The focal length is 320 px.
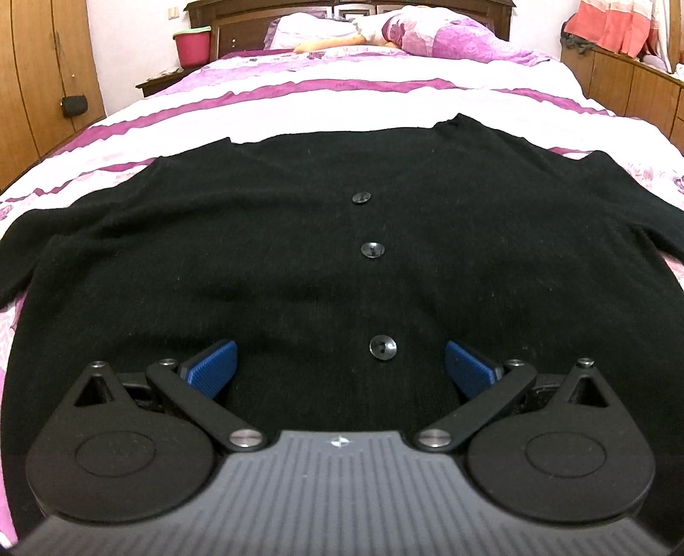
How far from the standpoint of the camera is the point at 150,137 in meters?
0.358

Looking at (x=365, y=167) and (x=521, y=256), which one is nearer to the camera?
(x=521, y=256)

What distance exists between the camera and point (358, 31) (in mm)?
1272

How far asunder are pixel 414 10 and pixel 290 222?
1.190 meters

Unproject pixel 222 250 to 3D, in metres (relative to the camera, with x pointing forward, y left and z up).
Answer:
(0.169, 0.066, 0.010)

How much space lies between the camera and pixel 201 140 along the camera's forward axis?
328mm

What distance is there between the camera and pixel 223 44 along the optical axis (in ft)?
5.037

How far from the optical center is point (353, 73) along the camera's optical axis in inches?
23.72

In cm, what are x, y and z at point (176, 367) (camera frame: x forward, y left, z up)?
(9.1, 5.4, -3.2)

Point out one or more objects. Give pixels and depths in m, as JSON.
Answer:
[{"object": "black buttoned cardigan", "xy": [299, 256], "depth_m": 0.162}, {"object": "red bucket", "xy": [192, 44], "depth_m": 1.449}]

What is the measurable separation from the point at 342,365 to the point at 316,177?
154 millimetres

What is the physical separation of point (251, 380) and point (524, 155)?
29.6 cm

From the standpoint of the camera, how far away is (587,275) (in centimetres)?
14.3

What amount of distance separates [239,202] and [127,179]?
0.617 feet

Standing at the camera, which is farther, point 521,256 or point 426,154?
point 426,154

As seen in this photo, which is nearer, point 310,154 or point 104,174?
point 310,154

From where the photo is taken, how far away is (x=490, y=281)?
0.143m

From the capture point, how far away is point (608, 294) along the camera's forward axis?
5.23 inches
